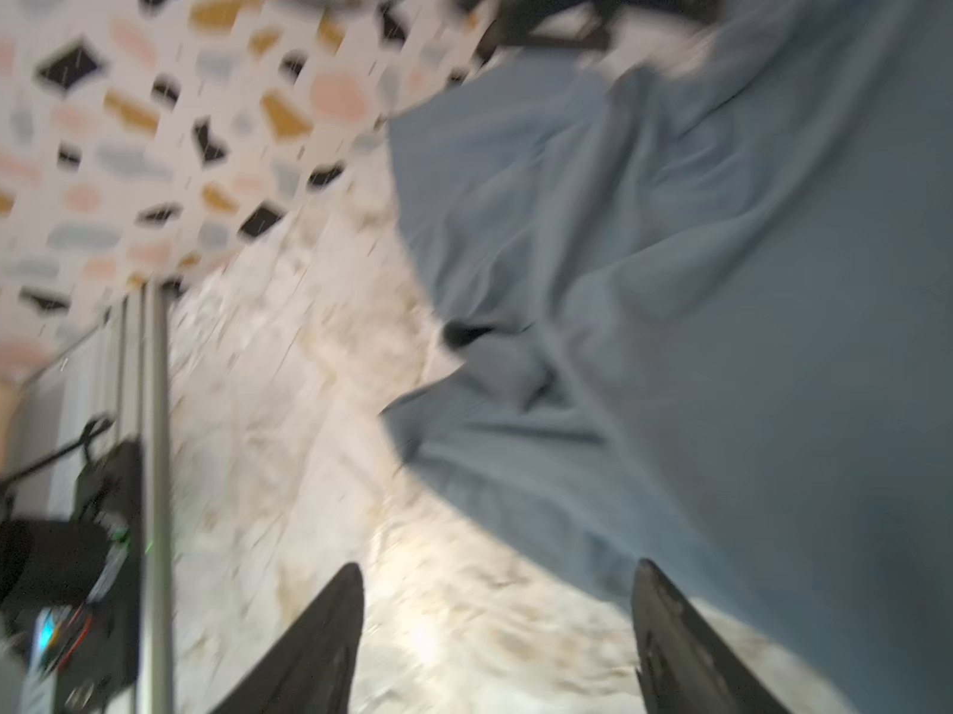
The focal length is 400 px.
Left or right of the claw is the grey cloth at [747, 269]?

right

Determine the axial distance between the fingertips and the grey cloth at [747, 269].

0.181 m

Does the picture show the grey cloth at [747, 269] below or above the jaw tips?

above

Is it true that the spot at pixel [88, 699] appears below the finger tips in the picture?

yes

